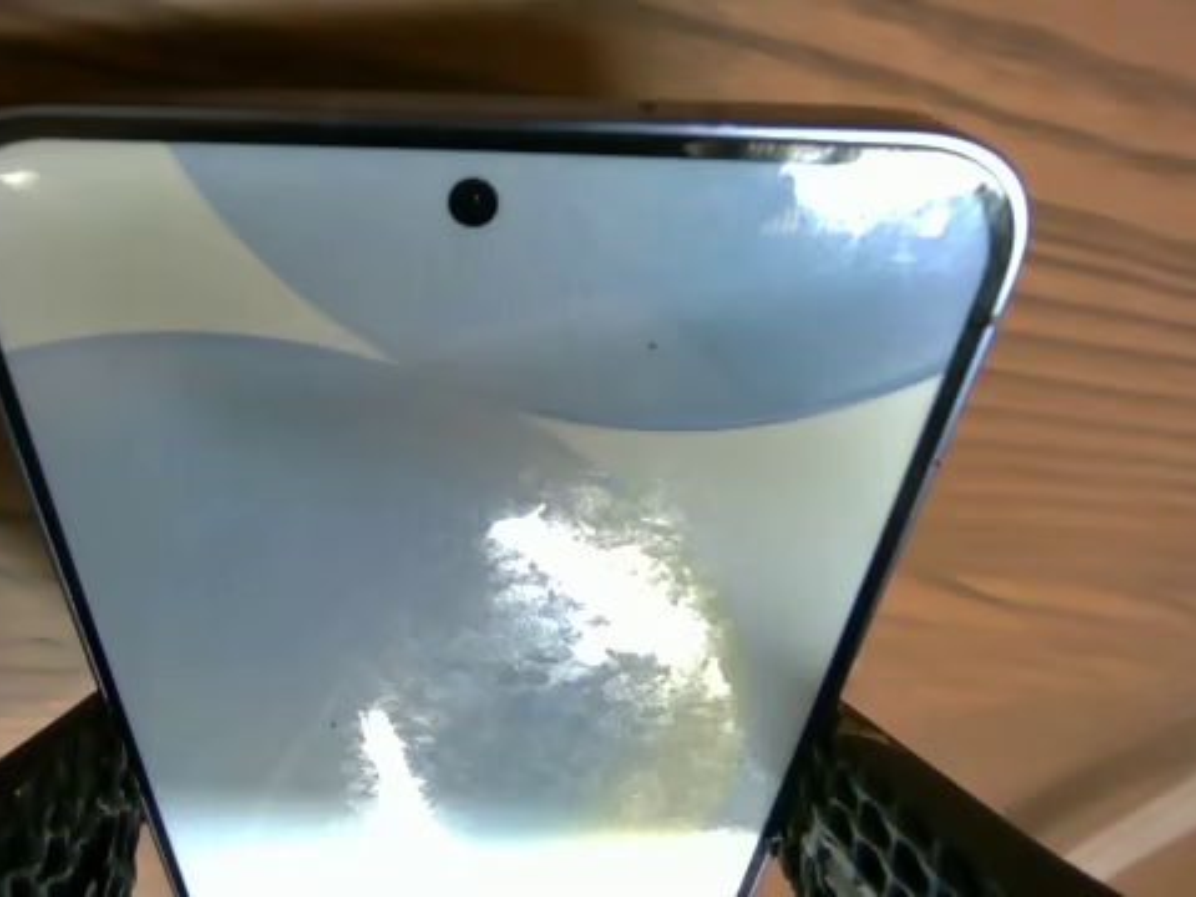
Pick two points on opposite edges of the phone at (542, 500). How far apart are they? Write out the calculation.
Physical size ~ 7.2 cm
Endpoints: (33, 500), (920, 500)
Apparent size = 920 - 33 = 887 px
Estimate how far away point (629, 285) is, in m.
0.06
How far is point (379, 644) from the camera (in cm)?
7.3
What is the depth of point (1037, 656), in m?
0.25
